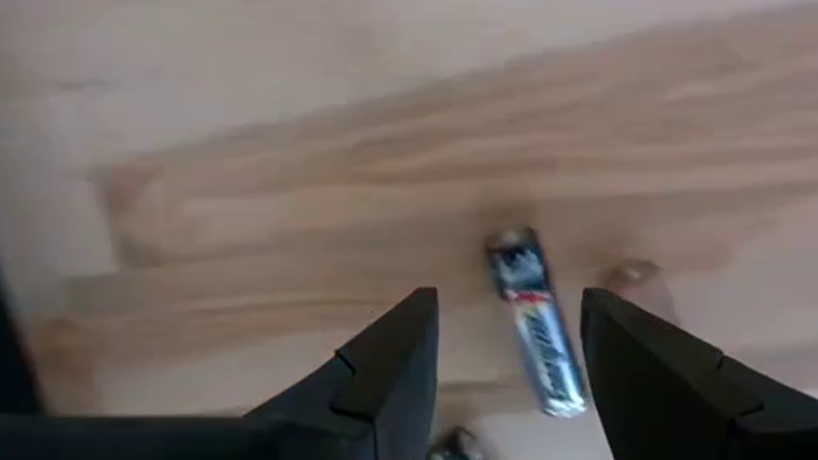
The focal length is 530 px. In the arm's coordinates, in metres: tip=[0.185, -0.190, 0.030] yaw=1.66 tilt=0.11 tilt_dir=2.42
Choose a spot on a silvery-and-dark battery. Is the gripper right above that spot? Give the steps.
Silvery-and-dark battery: pixel (537, 329)
Going straight down, the gripper lands at: (490, 274)
Gap right in the picture ≈ 0.012 m
Gap up in the picture ≈ -0.013 m
Picture right, in the arm's axes = (cos(yaw), sin(yaw)) = (cos(1.66), sin(1.66)) = (-0.089, 0.996)
Picture up, in the arm's axes = (-sin(yaw), cos(yaw)) = (-0.996, -0.089)
Move = gap right × picture right + gap up × picture up = 0.012 × (-0.089, 0.996) + (-0.013) × (-0.996, -0.089) = (0.012, 0.013) m
Target = tip + move = (0.185, -0.190) + (0.012, 0.013) = (0.197, -0.177) m
Distance to move = √(0.012² + 0.013²) = 0.018 m
Lined up (within 0.02 m)? 0.018 < 0.02, so yes
